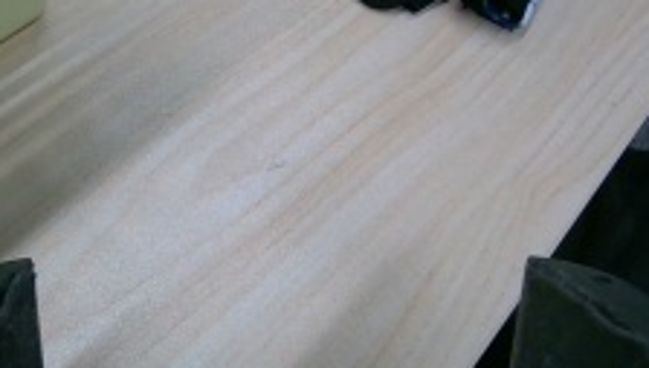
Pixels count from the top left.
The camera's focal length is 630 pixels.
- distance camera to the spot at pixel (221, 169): 14 centimetres
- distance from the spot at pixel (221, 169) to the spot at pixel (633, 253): 19 centimetres
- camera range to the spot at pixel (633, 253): 26 centimetres
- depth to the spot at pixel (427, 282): 14 centimetres
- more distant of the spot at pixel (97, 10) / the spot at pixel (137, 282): The spot at pixel (97, 10)
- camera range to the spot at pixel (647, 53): 20 centimetres
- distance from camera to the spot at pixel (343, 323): 13 centimetres
